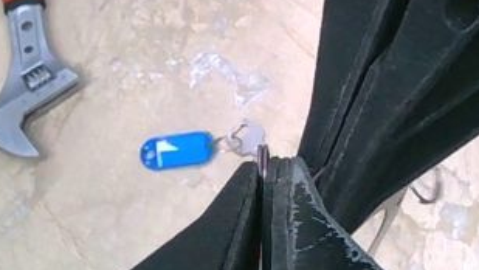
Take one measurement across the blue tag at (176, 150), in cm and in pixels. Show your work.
Physical span ≈ 4.8 cm
Edge pixels: (141, 156), (213, 145)
Span in the image = √((213 − 141)² + (156 − 145)²) = 73 px
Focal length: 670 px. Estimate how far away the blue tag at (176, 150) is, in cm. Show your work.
Depth = focal length × physical span / span in the image = 670 × 4.8 / 73 = 44.1 cm
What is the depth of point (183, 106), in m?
0.466
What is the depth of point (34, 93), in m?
0.447
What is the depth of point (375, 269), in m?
0.087
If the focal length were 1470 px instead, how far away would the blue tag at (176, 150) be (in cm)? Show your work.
Depth = focal length × physical span / span in the image = 1470 × 4.8 / 73 = 96.7 cm
